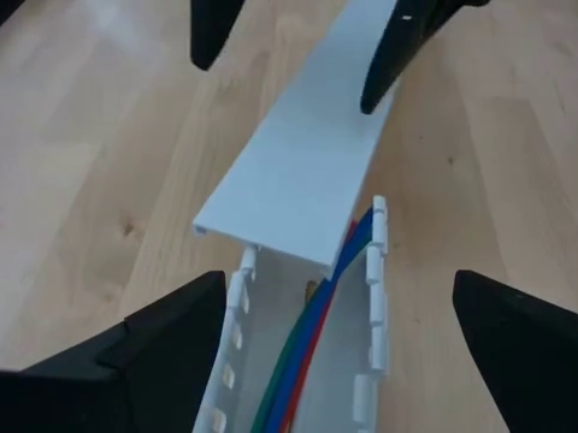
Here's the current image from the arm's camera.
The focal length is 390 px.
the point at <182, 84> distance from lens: 258 millimeters
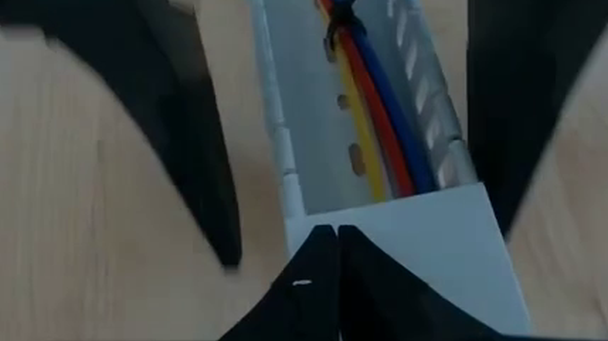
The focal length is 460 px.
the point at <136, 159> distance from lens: 173 millimeters
